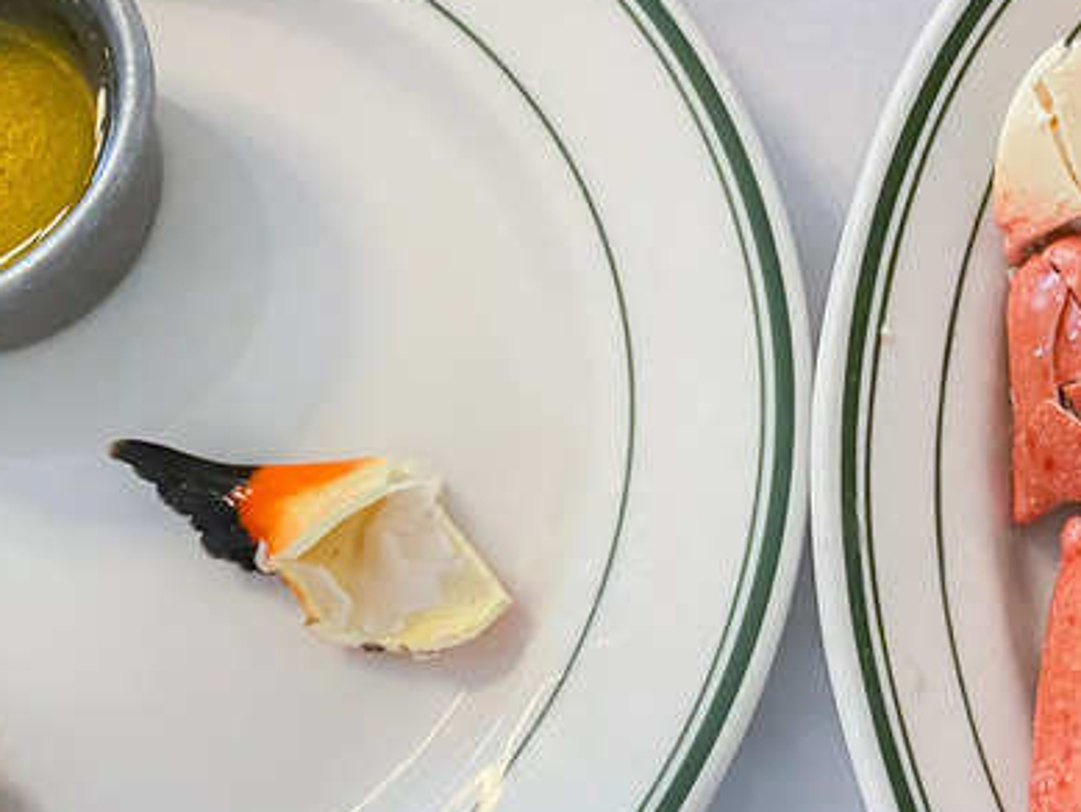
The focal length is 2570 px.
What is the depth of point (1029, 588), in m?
0.444
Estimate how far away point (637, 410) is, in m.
0.452
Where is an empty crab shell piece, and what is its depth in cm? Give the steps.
Pixel: (340, 543)
Edge pixels: (112, 449), (504, 610)
Apparent size = sqrt((504 - 112)^2 + (610 - 449)^2) = 424 px
True size ≈ 7.4 cm
Depth = focal length * true size / apparent size = 2570 * 7.4 / 424 = 44.9 cm
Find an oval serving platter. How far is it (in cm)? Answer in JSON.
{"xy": [990, 599], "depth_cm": 43.5}
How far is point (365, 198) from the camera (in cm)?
47.7
